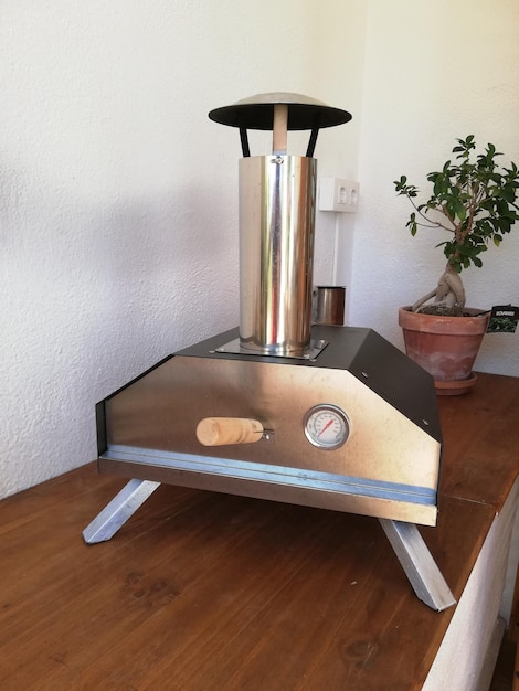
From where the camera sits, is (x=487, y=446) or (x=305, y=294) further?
(x=487, y=446)

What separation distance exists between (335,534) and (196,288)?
0.52 m

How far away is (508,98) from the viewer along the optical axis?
1299 mm

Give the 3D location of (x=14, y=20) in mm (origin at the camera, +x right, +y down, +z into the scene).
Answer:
(-292, -389, 654)

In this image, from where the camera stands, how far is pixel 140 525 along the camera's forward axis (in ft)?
2.18

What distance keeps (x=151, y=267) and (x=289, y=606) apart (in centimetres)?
57

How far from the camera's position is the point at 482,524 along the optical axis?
678mm

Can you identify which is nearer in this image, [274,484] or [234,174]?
[274,484]

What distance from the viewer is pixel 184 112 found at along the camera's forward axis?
3.02ft

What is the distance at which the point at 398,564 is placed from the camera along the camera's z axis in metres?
0.60

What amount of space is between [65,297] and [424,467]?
0.52 m

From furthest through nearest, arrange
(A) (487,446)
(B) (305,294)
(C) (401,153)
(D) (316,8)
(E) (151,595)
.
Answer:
(C) (401,153) > (D) (316,8) > (A) (487,446) > (B) (305,294) > (E) (151,595)

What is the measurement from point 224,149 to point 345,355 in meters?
0.59

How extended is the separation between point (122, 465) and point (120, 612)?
6.2 inches

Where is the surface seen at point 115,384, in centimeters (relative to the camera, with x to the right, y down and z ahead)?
(-23, 6, 86)

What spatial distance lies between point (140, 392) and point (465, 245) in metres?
0.84

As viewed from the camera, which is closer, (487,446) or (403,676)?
(403,676)

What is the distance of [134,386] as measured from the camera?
0.60 metres

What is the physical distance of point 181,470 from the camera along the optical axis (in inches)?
23.3

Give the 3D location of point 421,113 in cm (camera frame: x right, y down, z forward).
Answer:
(42, -60, 141)

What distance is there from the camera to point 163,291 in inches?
36.5

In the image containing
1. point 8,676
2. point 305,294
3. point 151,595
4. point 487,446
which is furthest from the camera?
point 487,446

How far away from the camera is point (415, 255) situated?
1.47 metres
